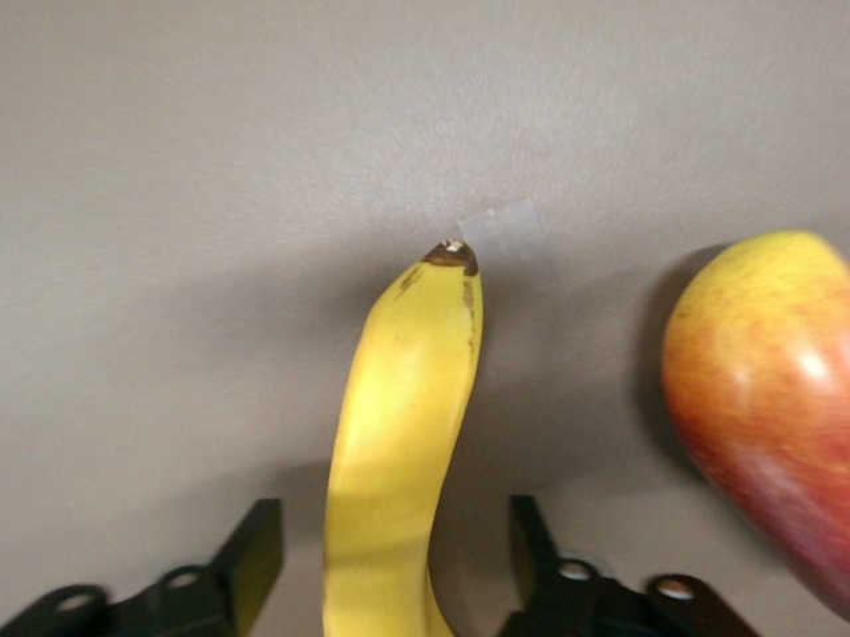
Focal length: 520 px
Q1. To get the banana @ column 399, row 465 straight ahead of the gripper, up or down in its camera view?
A1. Up, in its own frame.

Q2. Sideways, where's the banana @ column 399, row 465 compared to the fingertips?
A2. 0.2 cm to the right or so.

Q3. Give me the depth of the banana @ column 399, row 465.
A3. 13.8 cm or so.

